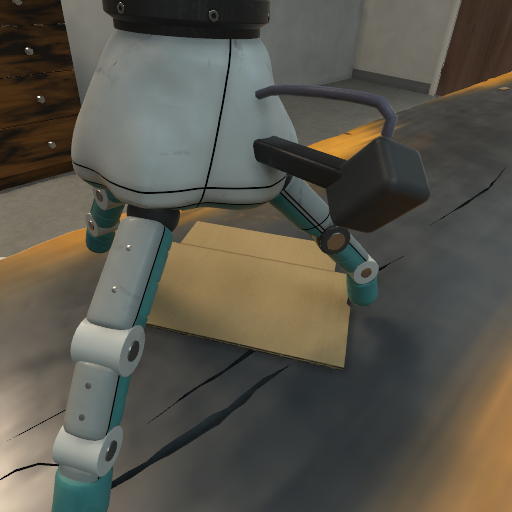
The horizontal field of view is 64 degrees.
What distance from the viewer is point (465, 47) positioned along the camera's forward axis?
368.7 cm

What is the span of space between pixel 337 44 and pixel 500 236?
14.264 ft

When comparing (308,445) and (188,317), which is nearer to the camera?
(308,445)

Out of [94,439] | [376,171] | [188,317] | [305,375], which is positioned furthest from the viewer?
[188,317]

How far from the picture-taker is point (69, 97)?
2015 mm

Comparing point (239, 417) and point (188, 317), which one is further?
point (188, 317)

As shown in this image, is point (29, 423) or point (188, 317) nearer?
point (29, 423)

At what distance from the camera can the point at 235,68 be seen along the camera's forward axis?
137 mm

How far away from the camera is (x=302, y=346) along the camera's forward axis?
0.238 meters

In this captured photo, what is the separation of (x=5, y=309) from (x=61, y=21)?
206.3cm

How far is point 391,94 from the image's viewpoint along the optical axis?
399.1 cm

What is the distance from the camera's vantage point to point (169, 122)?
137 mm

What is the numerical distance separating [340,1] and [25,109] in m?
3.219

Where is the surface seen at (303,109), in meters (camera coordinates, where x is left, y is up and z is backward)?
(-0.396, 1.221, -3.417)

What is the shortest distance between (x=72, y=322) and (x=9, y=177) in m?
2.105

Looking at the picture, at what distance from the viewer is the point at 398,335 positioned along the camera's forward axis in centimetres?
25.4

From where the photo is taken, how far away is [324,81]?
13.831 feet

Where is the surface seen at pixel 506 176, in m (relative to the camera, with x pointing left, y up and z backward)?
(-0.287, 0.091, -0.470)

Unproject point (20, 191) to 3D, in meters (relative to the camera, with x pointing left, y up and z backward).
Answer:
(1.148, 0.314, -1.998)

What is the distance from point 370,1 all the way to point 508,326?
4.724 metres

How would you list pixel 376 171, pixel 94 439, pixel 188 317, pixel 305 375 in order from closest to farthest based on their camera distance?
pixel 376 171 → pixel 94 439 → pixel 305 375 → pixel 188 317

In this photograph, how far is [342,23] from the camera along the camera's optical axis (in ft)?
13.226

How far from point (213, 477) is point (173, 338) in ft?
0.283
